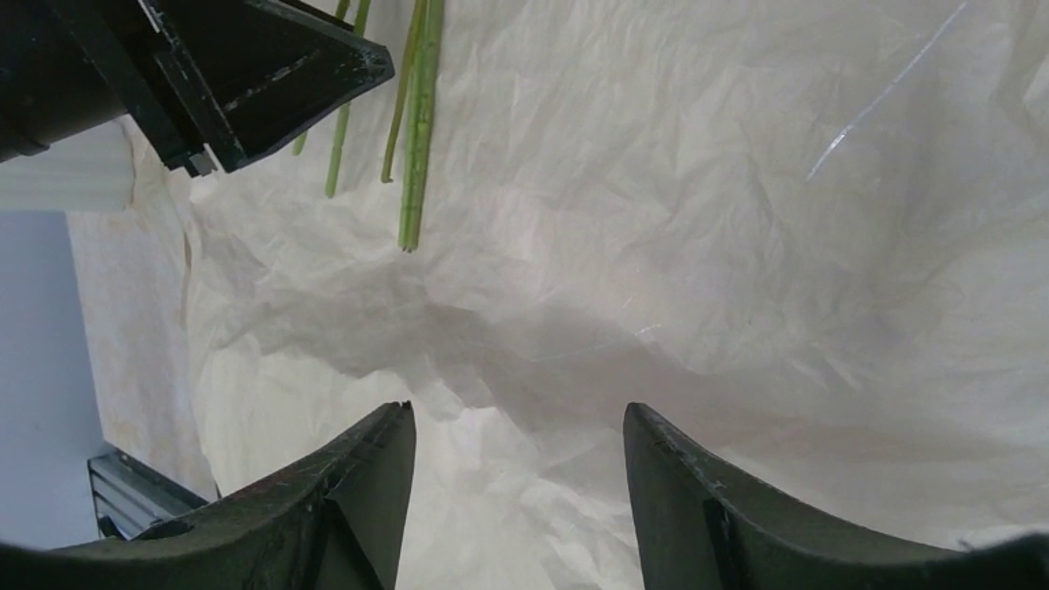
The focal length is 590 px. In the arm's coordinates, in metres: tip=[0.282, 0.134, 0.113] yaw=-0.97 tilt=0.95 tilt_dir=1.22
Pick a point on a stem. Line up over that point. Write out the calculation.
Stem: pixel (399, 105)
Going straight down, the gripper lands at: (667, 361)
Error right in the image ≈ -0.138 m
Error up in the image ≈ 0.107 m
Image right, in the arm's axes = (cos(yaw), sin(yaw)) = (cos(-0.97), sin(-0.97)) = (0.565, -0.825)
Image up, in the arm's axes = (-sin(yaw), cos(yaw)) = (0.825, 0.565)
Move = error right × image right + error up × image up = -0.138 × (0.565, -0.825) + 0.107 × (0.825, 0.565) = (0.010, 0.174) m
Goal = tip + move = (0.282, 0.134) + (0.010, 0.174) = (0.292, 0.308) m
Distance to move = √(0.010² + 0.174²) = 0.174 m
Lined up already (within 0.02 m)? 0.174 ≥ 0.02, so no
